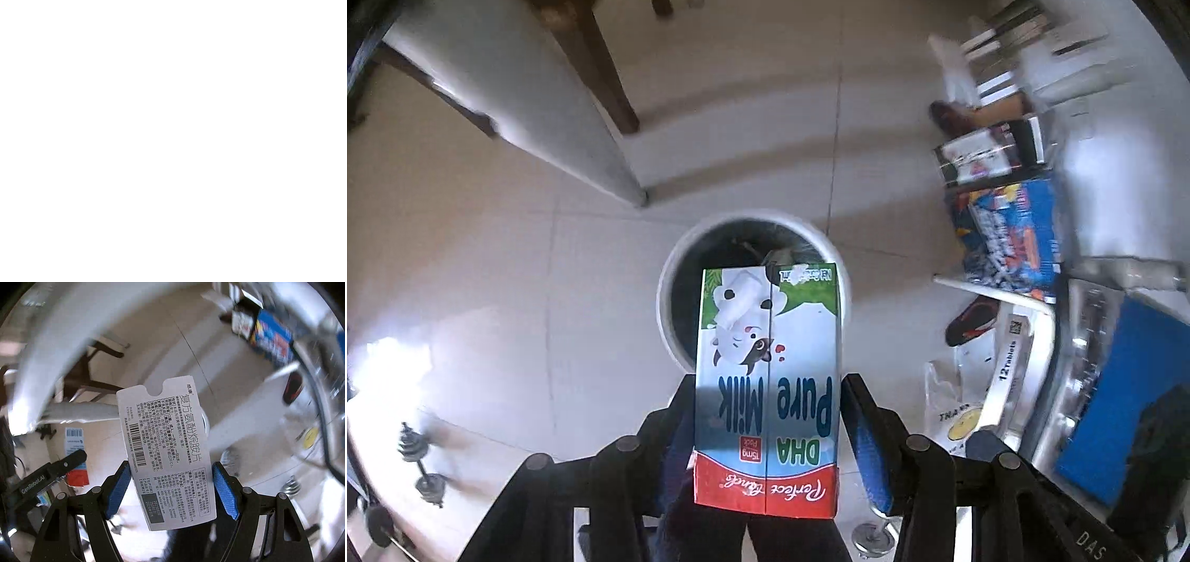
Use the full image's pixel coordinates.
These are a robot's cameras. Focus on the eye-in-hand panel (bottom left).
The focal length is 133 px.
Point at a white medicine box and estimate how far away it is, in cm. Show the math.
Pixel: (167, 451)
Endpoints: (129, 463), (208, 446)
Span in pixels = √((208 - 129)² + (463 - 446)²) = 81 px
True span ≈ 6.7 cm
Depth = focal length · true span / span in pixels = 133 · 6.7 / 81 = 11.0 cm
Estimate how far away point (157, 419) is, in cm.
10.7
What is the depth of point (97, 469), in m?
0.989
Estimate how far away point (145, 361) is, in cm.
77.6
